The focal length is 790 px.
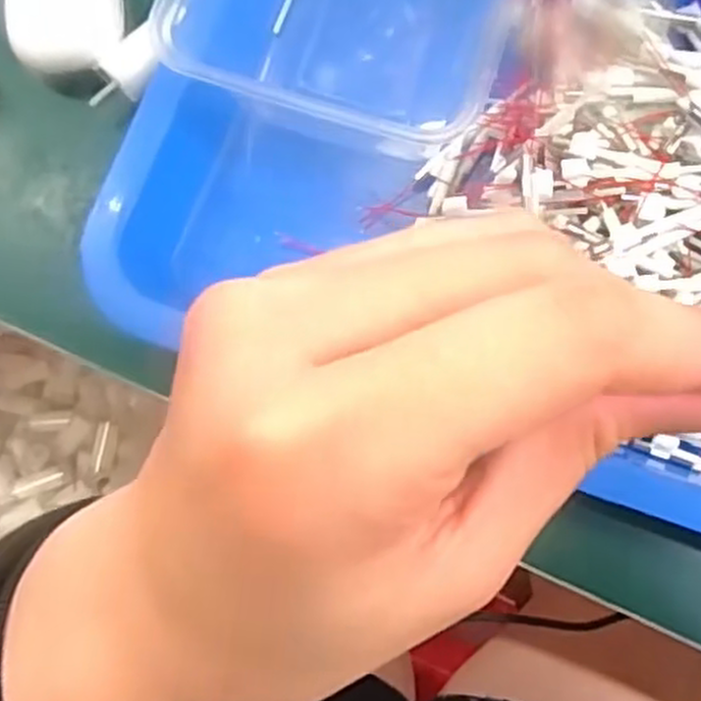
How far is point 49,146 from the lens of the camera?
34.2cm

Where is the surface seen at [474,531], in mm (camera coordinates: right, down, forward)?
(21, 29, 126)

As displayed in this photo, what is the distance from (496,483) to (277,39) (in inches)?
10.30

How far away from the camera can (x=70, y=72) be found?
0.334 meters

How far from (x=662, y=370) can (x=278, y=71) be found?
0.262 m

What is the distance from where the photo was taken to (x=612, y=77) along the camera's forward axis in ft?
0.846

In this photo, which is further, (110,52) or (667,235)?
(110,52)

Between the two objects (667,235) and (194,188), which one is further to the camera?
(194,188)

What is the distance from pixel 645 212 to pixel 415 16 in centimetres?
15.5

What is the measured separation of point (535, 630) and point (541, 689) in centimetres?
3.8

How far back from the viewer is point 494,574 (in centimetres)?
13.0

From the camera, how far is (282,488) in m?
0.096

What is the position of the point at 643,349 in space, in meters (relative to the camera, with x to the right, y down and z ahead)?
(0.040, 0.000, 0.102)

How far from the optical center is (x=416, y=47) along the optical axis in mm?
344

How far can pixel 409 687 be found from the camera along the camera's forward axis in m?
0.538

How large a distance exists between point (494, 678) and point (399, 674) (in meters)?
0.066

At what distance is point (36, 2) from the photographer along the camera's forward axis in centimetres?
33.4

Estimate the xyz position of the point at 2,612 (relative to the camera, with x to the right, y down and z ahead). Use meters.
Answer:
(-0.068, 0.052, 0.167)

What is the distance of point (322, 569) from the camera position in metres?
0.104

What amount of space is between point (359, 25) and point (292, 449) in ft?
0.960
